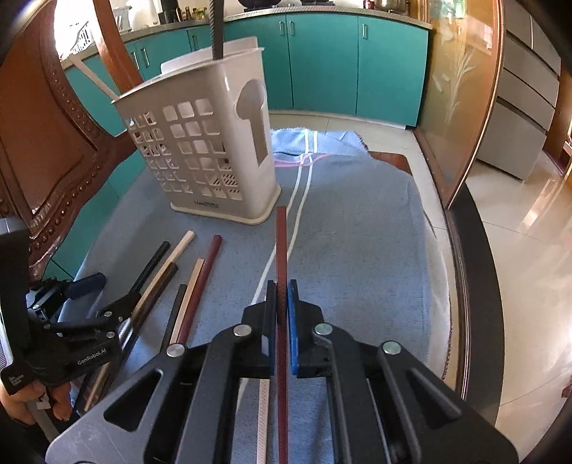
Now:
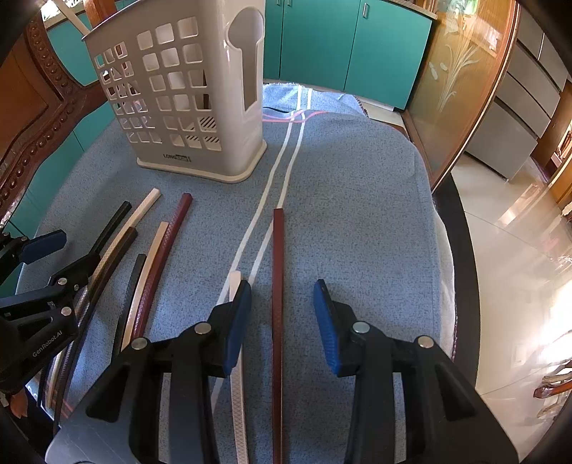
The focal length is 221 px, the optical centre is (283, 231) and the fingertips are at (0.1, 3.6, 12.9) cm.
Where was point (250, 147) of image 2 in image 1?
[266, 193]
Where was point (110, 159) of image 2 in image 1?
[146, 202]
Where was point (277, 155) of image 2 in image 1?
[290, 197]
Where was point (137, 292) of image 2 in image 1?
[180, 315]
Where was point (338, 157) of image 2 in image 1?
[339, 196]
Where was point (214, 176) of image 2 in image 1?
[239, 220]
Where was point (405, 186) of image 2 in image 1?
[398, 215]
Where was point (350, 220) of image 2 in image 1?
[349, 250]
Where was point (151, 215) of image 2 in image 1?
[188, 252]
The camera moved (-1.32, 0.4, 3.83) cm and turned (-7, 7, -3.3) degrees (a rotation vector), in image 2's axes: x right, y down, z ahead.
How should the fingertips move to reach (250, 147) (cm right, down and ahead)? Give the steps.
Match in image 1: (266, 193)
Lens distortion: too large to triangulate
Depth by eye ≈ 16.8 cm
Right of the camera ≈ -2.7 cm
Down from the camera ≈ -6.8 cm
Offset = (right, down, depth) - fingertips = (-2.7, -6.8, 16.8) - (0.1, 3.6, 12.9) = (-2.8, -10.4, 3.9) cm
If I closed now, would that point be between the fingertips? no
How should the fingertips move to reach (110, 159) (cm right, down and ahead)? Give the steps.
Match in image 1: (146, 202)
Lens distortion: too large to triangulate
Depth by eye ≈ 18.4 cm
Right of the camera ≈ -19.7 cm
Down from the camera ≈ -8.3 cm
Offset = (right, down, depth) - fingertips = (-19.7, -8.3, 18.4) - (0.1, 3.6, 12.9) = (-19.8, -11.9, 5.5) cm
If I closed now, would that point be between the fingertips? no
